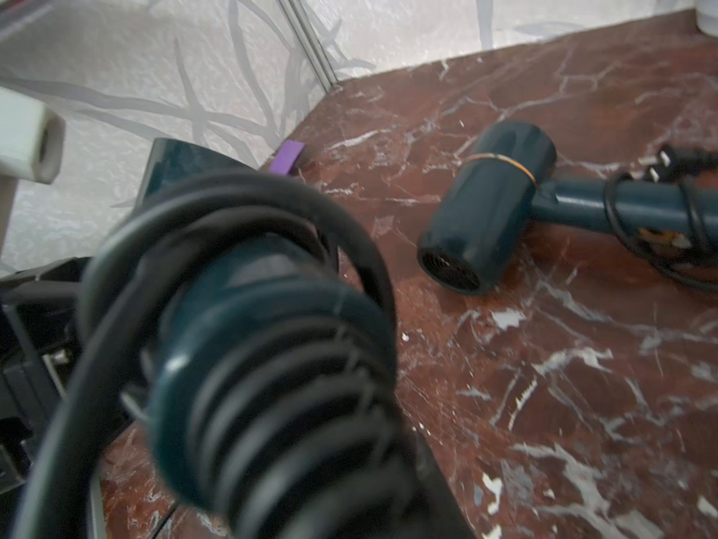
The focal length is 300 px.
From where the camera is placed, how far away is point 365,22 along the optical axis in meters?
0.576

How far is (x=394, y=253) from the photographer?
305 millimetres

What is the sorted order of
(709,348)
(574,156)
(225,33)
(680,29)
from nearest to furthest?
(709,348), (574,156), (680,29), (225,33)

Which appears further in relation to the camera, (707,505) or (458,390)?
(458,390)

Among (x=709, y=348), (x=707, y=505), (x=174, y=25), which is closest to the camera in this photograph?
(x=707, y=505)

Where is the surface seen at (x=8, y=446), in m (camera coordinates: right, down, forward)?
(-0.126, 0.059, 0.109)

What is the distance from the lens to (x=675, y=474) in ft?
0.458

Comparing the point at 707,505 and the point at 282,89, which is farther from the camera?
the point at 282,89

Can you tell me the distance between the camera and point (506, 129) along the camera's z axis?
0.234 metres

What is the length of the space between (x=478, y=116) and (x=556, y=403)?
315 millimetres

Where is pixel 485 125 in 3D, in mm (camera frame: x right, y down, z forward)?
(148, -156, 351)

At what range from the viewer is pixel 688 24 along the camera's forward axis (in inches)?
11.49

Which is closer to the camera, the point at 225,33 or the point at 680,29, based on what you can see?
the point at 680,29

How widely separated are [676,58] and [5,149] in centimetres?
47.7

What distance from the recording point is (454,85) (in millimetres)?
436

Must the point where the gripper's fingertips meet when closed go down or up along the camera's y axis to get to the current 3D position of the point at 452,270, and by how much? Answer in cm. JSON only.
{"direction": "up", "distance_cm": 5.1}

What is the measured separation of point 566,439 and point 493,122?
0.310 m

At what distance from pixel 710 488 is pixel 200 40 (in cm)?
79.1

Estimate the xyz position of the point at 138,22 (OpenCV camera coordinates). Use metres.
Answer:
(-0.364, -0.381, 0.505)

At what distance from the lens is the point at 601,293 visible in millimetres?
197

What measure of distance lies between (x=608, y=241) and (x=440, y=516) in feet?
0.781

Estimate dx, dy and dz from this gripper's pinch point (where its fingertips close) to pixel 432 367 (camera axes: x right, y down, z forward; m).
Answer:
(0.053, 0.016, 0.127)

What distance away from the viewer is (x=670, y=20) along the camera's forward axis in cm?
30.6

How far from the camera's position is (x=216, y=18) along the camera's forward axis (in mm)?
571

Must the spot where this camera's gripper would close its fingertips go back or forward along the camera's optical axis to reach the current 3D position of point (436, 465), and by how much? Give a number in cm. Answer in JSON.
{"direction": "back", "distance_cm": 2.0}

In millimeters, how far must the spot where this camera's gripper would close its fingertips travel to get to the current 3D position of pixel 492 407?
130

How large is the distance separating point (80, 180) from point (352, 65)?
556 mm
